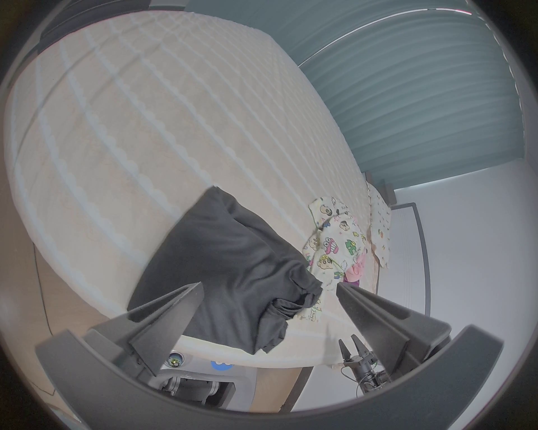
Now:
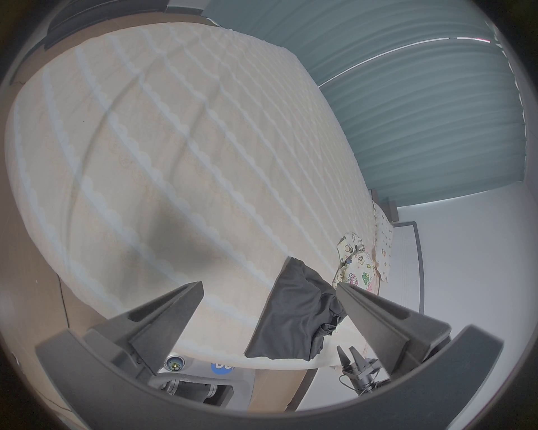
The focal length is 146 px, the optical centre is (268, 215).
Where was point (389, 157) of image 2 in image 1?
[380, 135]
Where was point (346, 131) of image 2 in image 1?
[332, 109]
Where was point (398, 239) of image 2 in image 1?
[397, 221]
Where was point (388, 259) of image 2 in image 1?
[386, 242]
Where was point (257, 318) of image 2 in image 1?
[146, 257]
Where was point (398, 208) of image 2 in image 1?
[395, 191]
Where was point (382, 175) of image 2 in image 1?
[375, 154]
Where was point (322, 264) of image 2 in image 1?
[280, 217]
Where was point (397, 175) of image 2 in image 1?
[391, 154]
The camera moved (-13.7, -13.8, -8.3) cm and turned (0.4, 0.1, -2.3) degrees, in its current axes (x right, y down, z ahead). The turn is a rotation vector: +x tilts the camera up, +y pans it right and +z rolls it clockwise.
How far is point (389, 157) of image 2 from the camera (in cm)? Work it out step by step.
In image 1: (380, 135)
Lens distortion: too large to triangulate
Estimated depth ≈ 120.3 cm
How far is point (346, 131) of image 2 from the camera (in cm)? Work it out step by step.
In image 1: (332, 109)
Lens distortion: too large to triangulate
Estimated depth ≈ 124.1 cm
